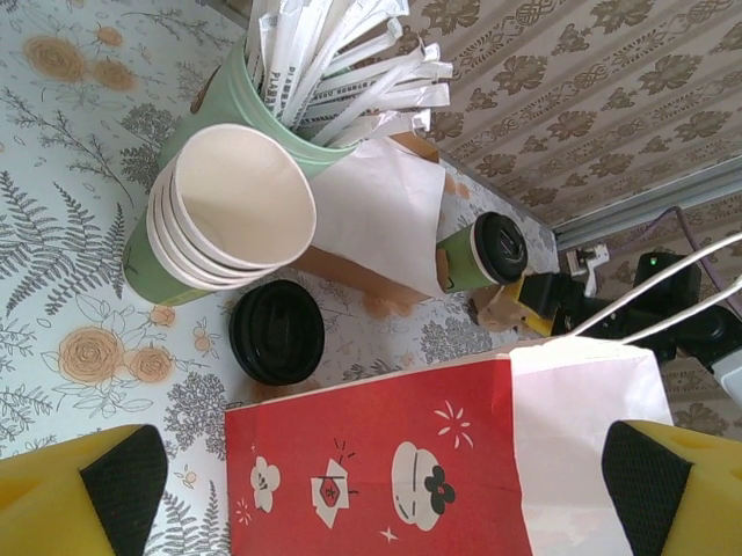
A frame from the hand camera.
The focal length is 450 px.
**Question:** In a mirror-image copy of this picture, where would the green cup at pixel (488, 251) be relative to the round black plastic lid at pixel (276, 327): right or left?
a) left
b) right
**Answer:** a) left

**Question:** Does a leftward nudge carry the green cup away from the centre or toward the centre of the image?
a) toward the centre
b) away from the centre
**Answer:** a) toward the centre

